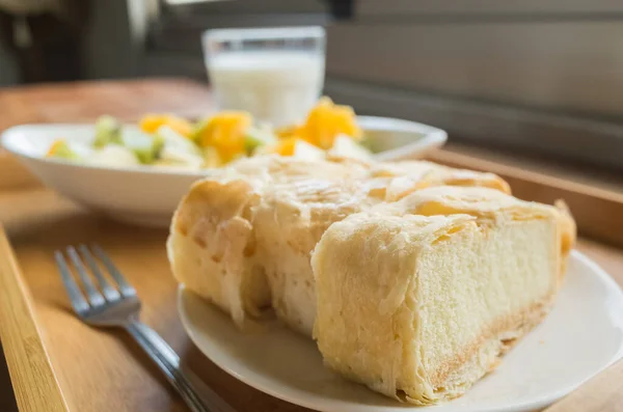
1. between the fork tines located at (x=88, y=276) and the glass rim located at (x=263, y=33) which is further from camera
the glass rim
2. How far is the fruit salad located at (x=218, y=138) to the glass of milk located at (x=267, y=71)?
11.9 centimetres
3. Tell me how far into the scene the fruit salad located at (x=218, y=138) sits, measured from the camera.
45.2 centimetres
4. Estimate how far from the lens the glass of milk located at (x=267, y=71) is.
55.9 centimetres
